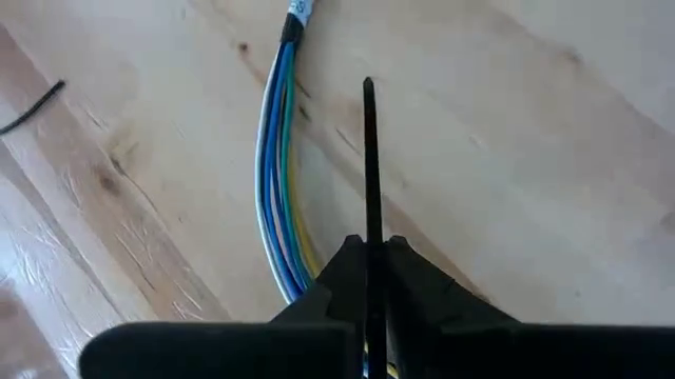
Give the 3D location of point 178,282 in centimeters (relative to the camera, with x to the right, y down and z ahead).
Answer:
(-7.7, 4.3, 16.2)

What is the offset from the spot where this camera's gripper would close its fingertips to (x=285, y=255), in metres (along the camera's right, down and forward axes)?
(-0.033, 0.008, 0.035)

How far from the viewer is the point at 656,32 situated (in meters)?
0.13

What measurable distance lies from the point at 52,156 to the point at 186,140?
0.09 metres

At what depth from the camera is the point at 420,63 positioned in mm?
146

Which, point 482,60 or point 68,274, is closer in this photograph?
point 482,60

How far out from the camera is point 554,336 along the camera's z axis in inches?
1.34

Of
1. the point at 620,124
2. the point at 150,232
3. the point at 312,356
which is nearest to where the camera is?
the point at 312,356

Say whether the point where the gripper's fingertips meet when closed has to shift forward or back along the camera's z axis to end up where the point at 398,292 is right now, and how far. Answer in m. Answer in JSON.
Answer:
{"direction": "back", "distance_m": 0.032}

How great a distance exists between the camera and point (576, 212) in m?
0.13

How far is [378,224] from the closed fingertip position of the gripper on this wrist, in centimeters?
3.1

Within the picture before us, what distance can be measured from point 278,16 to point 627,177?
16.1 cm

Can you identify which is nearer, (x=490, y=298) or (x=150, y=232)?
(x=490, y=298)

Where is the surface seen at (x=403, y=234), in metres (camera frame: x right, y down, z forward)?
(0.026, 0.017, 0.141)

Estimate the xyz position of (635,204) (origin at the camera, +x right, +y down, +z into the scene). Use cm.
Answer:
(10.8, 0.5, 12.4)

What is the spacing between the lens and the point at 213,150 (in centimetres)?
16.4

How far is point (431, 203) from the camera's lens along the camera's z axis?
0.14m

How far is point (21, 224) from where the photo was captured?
0.611 ft

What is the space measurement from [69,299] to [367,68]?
19.0 cm

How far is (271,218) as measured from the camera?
0.14 meters

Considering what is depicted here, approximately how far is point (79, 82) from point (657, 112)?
269 mm

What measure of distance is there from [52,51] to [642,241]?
29.9 centimetres

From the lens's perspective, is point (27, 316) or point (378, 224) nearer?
point (378, 224)

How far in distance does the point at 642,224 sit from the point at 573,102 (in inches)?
2.02

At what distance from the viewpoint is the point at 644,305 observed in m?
0.12

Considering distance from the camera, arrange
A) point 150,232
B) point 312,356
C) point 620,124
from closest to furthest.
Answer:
point 312,356
point 620,124
point 150,232

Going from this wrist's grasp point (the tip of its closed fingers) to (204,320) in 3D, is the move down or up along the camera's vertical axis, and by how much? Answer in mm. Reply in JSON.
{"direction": "down", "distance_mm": 40}
